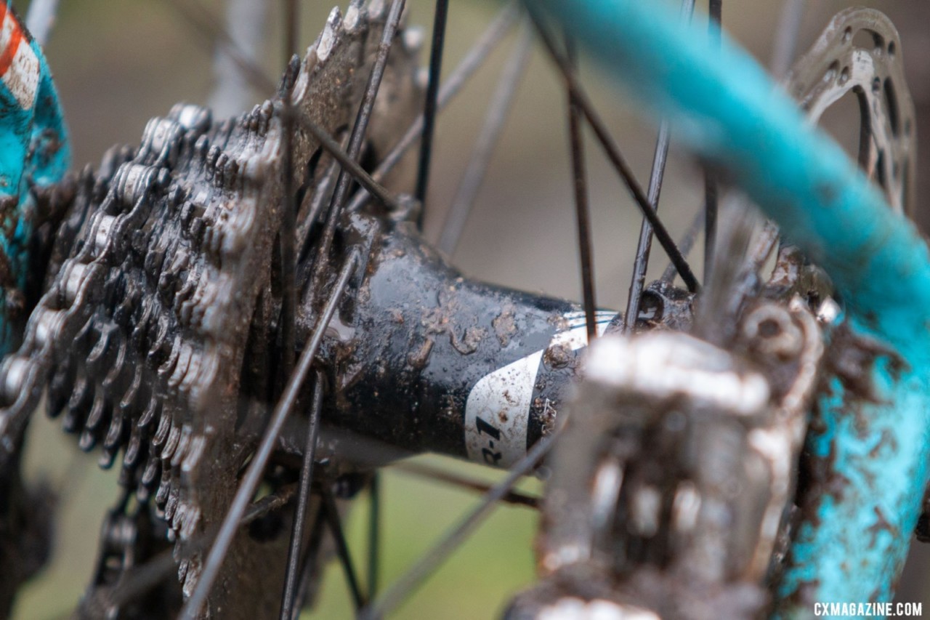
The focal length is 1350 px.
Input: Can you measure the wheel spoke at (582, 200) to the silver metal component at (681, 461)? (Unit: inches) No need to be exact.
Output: Roughly 3 inches.
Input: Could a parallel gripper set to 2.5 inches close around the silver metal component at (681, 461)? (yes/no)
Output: yes
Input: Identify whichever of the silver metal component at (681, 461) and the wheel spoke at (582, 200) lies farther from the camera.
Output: The wheel spoke.
